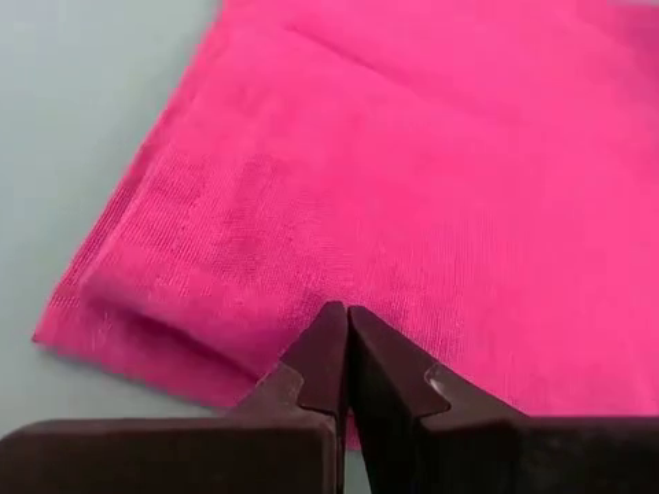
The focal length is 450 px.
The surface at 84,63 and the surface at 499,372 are 0.16 metres apart.
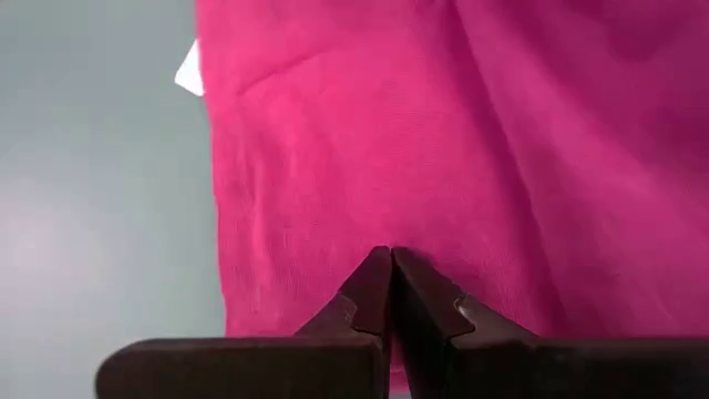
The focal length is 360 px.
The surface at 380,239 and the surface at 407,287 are 0.04 metres apart.
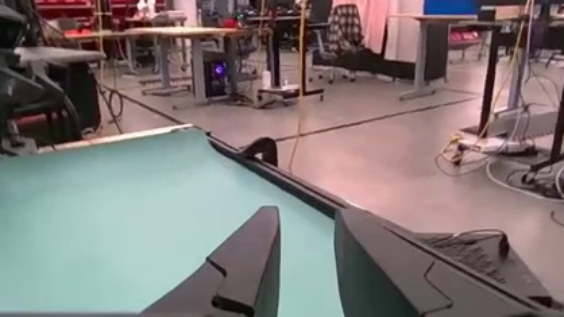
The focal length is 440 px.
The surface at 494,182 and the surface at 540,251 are 0.74 metres apart.
